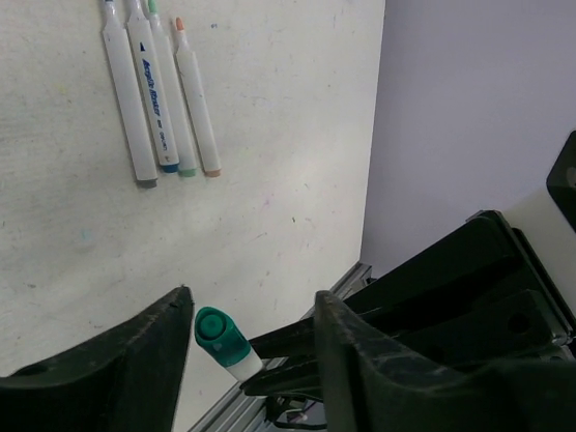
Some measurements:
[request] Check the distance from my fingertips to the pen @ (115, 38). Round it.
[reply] About 7 inches.
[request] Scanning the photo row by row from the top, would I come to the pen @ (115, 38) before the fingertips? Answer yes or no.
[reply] Yes.
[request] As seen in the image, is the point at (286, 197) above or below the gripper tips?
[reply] Above.
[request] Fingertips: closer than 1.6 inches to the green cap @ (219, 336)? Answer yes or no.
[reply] Yes.
